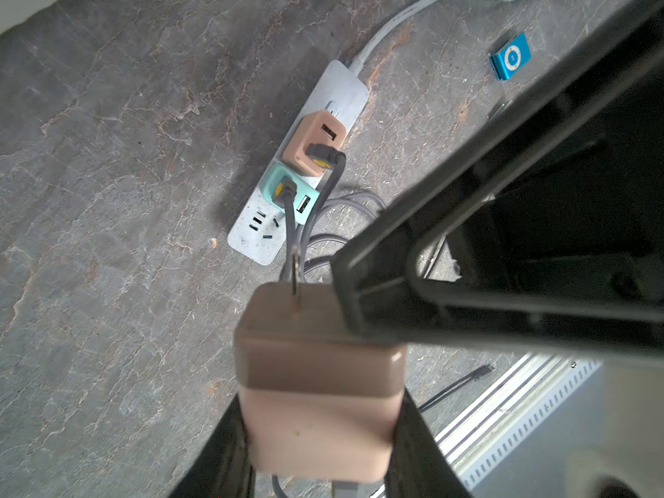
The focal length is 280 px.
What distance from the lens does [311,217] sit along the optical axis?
20.6 cm

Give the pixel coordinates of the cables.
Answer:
[289,225]

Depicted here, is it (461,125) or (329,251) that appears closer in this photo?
(329,251)

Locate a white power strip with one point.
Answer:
[255,245]

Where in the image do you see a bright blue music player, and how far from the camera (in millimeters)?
(511, 57), 304 millimeters

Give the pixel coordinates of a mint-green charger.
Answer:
[271, 176]

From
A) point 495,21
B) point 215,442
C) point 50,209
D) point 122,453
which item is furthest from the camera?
point 495,21

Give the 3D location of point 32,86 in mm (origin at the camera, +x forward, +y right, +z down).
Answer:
(189, -221, -112)

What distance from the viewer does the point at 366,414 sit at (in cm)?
6.7

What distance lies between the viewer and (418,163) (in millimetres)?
306

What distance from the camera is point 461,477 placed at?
16.88 inches

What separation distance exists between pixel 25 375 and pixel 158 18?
0.298 metres

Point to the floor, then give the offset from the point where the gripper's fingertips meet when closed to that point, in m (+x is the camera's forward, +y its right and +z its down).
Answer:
(87, 259), offset (0.126, -0.201, -0.040)

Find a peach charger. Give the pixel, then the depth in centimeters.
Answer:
(305, 133), 19.1 centimeters

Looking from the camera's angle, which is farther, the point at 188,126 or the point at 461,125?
the point at 461,125

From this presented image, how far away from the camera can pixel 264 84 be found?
240 mm

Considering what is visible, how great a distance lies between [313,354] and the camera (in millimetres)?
62

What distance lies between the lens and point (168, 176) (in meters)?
0.230

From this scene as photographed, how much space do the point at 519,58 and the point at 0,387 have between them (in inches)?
22.62

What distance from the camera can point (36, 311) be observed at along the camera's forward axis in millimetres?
218

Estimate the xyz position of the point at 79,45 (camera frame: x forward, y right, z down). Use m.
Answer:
(0.194, -0.190, -0.142)

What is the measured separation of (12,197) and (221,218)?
0.153m

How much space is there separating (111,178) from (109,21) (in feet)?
0.359
